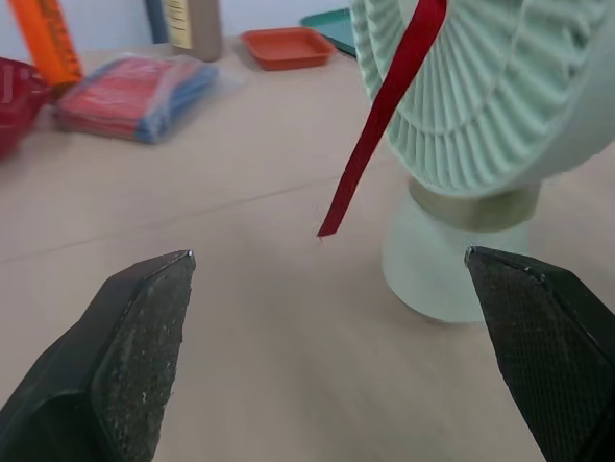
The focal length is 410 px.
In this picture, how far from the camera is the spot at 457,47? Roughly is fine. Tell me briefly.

From the viewpoint of this photo, the spot at 457,47 is 0.13 m away.

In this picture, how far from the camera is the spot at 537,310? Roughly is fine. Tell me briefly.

From the viewpoint of this photo, the spot at 537,310 is 0.07 m away.

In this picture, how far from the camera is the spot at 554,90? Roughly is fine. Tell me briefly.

From the viewpoint of this photo, the spot at 554,90 is 0.09 m away.

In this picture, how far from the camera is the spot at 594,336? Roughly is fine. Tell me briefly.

From the viewpoint of this photo, the spot at 594,336 is 0.06 m away.

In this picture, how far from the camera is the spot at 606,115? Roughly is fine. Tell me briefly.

From the viewpoint of this photo, the spot at 606,115 is 0.09 m away.

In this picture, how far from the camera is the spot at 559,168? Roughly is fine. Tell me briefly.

From the viewpoint of this photo, the spot at 559,168 is 0.11 m away.

